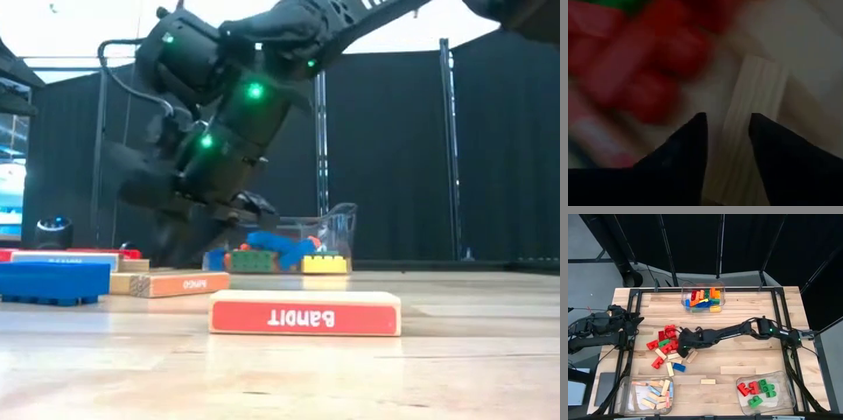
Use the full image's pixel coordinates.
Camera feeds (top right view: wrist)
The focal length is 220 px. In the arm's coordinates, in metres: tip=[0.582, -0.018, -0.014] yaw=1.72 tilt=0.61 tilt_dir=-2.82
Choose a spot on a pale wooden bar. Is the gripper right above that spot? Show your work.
Pale wooden bar: pixel (753, 89)
Where the gripper would land: (732, 121)
Offset right in the picture ≈ 0.011 m
Offset up in the picture ≈ 0.013 m
Picture right, in the arm's axes = (cos(yaw), sin(yaw)) = (cos(1.72), sin(1.72)) = (-0.149, 0.989)
Picture up, in the arm's axes = (-sin(yaw), cos(yaw)) = (-0.989, -0.149)
Move = offset right · picture right + offset up · picture up = 0.011 · (-0.149, 0.989) + 0.013 · (-0.989, -0.149) = (-0.014, 0.009) m
Goal = tip + move = (0.582, -0.018) + (-0.014, 0.009) = (0.568, -0.009) m
Length of the move = √((-0.014)² + 0.009²) = 0.017 m
Lined up (within 0.02 m)? 0.017 < 0.02, so yes
